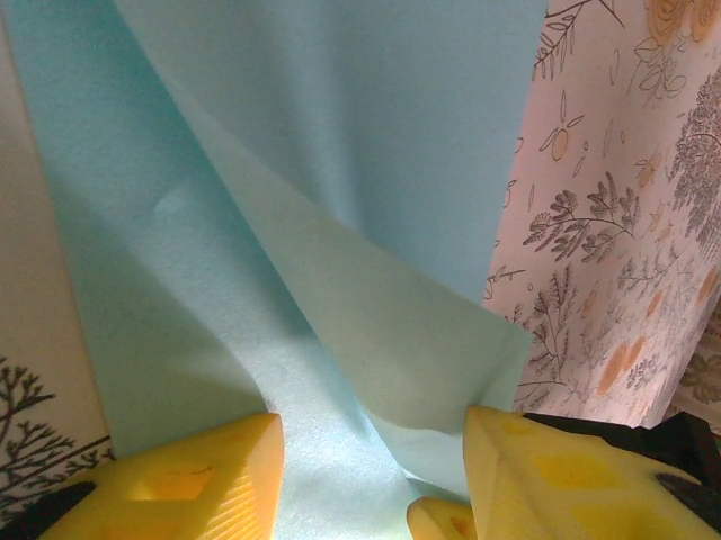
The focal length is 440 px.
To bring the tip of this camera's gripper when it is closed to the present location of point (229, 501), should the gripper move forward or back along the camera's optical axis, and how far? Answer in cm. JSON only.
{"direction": "back", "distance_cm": 3.1}

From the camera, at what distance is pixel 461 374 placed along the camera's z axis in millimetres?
109

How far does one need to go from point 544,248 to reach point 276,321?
104 millimetres

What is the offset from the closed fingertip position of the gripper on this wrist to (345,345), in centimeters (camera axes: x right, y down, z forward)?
(-0.6, -1.8, 0.0)

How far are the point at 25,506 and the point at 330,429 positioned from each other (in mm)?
59

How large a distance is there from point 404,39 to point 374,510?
0.128 m

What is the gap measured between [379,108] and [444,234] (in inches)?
1.52

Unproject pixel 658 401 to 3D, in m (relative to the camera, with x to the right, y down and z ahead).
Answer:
(0.324, 0.144, 0.478)

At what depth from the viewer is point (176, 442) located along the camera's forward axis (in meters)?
0.077

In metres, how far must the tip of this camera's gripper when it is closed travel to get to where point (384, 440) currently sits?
0.027

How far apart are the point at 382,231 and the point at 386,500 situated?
9.2cm

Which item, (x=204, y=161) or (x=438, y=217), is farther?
(x=438, y=217)

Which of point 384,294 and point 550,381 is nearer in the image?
point 384,294

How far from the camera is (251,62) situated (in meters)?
0.063

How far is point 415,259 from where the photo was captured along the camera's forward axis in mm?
105

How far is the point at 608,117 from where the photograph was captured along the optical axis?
0.148 meters

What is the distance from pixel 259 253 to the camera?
7.6cm

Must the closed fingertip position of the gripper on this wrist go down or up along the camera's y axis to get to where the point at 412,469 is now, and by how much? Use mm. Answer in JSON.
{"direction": "down", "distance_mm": 26}

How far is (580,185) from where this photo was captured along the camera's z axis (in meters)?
0.152

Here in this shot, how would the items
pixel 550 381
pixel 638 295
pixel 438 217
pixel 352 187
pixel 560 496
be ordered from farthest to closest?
1. pixel 638 295
2. pixel 550 381
3. pixel 438 217
4. pixel 352 187
5. pixel 560 496

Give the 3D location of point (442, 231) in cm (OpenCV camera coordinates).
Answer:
(1.9, -1.0, 10.8)

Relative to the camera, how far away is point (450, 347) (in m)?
0.106

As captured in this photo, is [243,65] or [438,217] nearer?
[243,65]

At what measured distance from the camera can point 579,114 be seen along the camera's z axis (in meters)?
0.134

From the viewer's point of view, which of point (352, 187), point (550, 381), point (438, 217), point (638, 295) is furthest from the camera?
point (638, 295)

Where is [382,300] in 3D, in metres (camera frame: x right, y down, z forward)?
(0.004, 0.006, 0.093)
